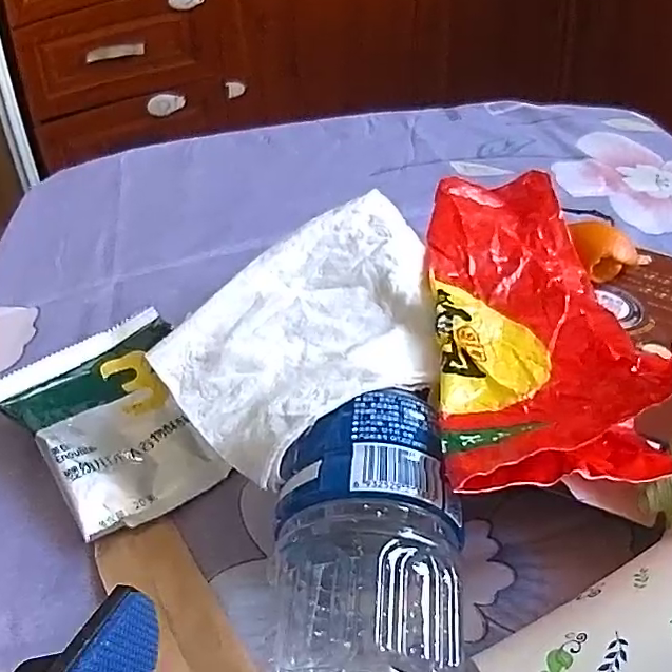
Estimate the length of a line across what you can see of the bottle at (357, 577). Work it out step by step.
Actual size ≈ 5.5 cm
Endpoints: (275, 582), (459, 573)
Size in the image = √((459 − 275)² + (582 − 573)²) = 184 px
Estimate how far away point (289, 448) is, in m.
0.21
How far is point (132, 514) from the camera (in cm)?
25.2
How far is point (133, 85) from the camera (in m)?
1.10
